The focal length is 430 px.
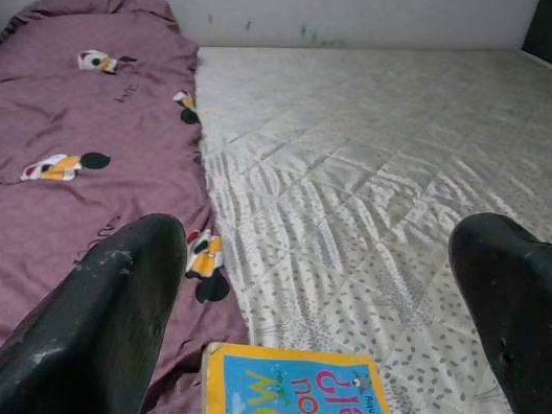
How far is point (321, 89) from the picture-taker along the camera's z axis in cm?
108.9

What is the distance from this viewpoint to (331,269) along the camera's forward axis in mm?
564

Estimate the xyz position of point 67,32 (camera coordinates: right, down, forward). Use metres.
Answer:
(-0.516, -0.431, 1.073)

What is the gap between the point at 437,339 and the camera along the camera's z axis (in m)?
0.480

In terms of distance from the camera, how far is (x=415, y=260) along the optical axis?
1.916ft

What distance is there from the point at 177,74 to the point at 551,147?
86.5 centimetres

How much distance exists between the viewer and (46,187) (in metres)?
0.649

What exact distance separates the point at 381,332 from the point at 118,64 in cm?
90.0

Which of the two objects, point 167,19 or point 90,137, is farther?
point 167,19

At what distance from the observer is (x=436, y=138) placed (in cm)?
89.9

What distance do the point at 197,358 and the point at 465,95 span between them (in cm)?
103.4

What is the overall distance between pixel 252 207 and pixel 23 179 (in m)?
0.357

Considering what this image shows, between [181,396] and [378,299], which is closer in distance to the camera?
[181,396]

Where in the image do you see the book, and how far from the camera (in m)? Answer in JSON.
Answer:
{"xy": [300, 405], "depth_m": 0.382}

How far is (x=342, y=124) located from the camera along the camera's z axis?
92.2cm

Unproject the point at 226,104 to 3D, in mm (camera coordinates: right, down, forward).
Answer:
(-113, -235, 979)

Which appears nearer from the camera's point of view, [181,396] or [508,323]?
[508,323]

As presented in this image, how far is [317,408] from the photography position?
385 millimetres
